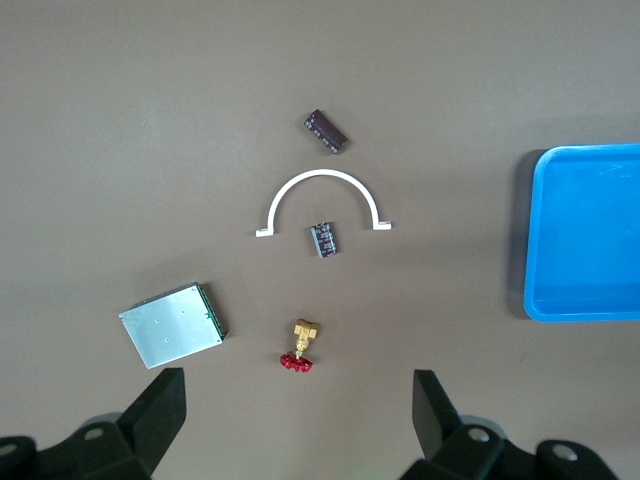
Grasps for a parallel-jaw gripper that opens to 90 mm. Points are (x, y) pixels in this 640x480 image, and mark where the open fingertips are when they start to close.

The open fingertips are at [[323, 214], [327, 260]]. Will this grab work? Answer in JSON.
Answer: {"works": true}

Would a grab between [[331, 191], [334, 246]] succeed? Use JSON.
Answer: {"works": false, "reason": "finger_hits_object"}

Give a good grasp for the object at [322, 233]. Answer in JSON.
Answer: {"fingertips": [[308, 242], [339, 234]]}

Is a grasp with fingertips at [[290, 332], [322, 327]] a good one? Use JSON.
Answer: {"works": true}

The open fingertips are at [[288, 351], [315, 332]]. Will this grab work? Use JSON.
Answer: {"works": false, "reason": "too_narrow"}

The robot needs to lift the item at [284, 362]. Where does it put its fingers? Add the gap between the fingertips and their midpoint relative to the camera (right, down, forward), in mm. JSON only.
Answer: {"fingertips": [[289, 339], [313, 345]], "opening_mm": 39, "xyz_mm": [-35, 157, 620]}

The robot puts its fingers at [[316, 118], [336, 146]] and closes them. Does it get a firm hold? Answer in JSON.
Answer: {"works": false, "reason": "too_narrow"}

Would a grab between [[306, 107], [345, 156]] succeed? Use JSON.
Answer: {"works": true}

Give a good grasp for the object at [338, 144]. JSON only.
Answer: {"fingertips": [[314, 144], [337, 119]]}

